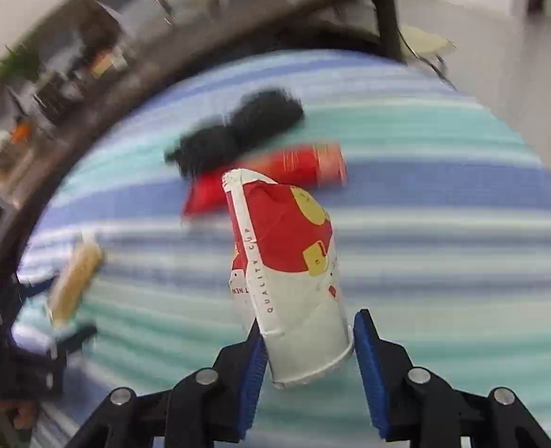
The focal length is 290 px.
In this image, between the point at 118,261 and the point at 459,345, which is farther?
the point at 118,261

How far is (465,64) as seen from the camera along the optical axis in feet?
3.18

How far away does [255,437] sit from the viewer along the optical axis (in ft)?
0.42

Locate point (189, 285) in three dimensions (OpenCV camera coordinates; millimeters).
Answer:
(-62, 42, 199)

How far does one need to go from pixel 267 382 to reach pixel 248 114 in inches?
7.88

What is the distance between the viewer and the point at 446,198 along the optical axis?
0.17 m

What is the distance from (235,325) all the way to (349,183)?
125 millimetres

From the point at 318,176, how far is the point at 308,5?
464 millimetres

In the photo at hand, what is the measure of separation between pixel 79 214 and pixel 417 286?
1.232 ft

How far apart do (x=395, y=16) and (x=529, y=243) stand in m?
0.69

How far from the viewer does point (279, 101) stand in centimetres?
23.3

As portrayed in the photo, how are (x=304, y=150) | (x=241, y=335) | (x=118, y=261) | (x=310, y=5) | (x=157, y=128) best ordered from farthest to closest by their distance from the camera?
(x=310, y=5) > (x=157, y=128) > (x=118, y=261) > (x=304, y=150) > (x=241, y=335)

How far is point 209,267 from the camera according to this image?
0.20 m

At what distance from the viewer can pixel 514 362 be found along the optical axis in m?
0.10

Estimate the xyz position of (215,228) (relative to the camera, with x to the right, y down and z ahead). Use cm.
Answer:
(-4.6, 0.3, 21.9)

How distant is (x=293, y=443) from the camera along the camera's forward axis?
122mm

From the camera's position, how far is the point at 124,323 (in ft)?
0.66

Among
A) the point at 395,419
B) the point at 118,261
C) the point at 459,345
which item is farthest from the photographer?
the point at 118,261

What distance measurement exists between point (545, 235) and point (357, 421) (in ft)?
0.57

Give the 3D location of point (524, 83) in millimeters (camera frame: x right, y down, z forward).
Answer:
(1077, -688, 826)

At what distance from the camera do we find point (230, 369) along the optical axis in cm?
7.8

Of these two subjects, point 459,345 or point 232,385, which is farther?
point 459,345

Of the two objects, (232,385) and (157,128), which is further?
(157,128)
